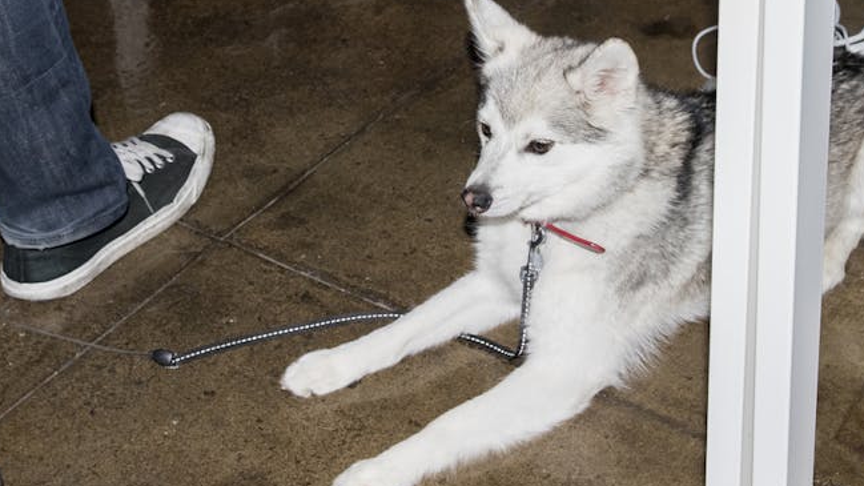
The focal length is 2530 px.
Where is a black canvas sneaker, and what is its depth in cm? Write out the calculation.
Position in the image: (149, 212)
Edge pixels: (19, 300), (212, 131)
Span in pixels = √((212 - 19)² + (300 - 131)²) = 257 px
Physical span ≈ 26.8 cm
Distance = focal length × physical span / span in pixels = 2530 × 26.8 / 257 = 263.8 cm
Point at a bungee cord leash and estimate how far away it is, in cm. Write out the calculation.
Position in the image: (386, 316)
Edge pixels: (149, 357), (606, 250)
Span in pixels = √((606 - 149)² + (357 - 250)²) = 469 px
Physical span ≈ 45.9 cm
Distance = focal length × physical span / span in pixels = 2530 × 45.9 / 469 = 247.6 cm
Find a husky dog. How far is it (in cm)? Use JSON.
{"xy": [651, 216], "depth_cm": 239.1}
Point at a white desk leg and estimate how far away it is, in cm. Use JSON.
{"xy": [732, 203], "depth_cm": 194.5}
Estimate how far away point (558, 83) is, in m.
2.352
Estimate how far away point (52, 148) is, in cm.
248.0
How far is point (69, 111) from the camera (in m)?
2.466
